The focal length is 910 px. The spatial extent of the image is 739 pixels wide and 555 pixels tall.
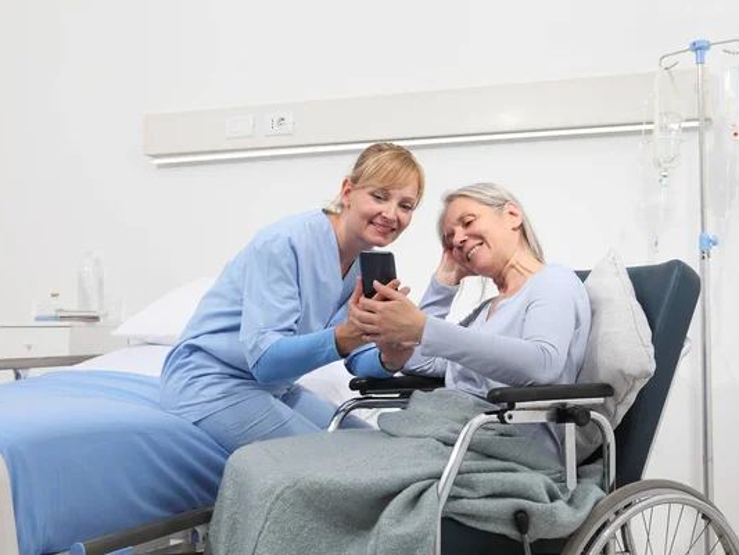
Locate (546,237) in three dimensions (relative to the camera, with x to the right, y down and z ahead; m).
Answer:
(0.64, -0.14, 3.26)

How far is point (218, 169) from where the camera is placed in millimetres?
3719

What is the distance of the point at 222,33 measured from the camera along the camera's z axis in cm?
374

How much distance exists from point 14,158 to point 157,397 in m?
2.19

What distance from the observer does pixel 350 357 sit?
7.44 feet

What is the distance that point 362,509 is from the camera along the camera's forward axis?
148 cm

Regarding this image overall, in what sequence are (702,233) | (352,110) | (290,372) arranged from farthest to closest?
(352,110) → (702,233) → (290,372)

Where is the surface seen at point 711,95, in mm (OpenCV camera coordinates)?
(1180, -628, 3109)

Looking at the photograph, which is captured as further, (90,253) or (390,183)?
(90,253)

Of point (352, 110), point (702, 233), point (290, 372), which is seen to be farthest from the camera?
point (352, 110)

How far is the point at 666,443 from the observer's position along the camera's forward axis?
122 inches

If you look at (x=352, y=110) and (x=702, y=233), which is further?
(x=352, y=110)

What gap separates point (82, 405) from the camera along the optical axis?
6.61 ft

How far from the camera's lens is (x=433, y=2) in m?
3.47

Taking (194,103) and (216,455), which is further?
(194,103)

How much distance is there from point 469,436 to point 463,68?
223 centimetres

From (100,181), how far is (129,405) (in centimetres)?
203

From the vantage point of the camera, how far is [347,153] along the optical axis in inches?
139

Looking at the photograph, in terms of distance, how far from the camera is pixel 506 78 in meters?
3.36

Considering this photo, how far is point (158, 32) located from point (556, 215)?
185cm

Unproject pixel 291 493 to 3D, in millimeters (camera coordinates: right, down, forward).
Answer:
(-126, 351, 1484)

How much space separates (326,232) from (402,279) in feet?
4.44

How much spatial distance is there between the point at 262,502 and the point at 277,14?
102 inches
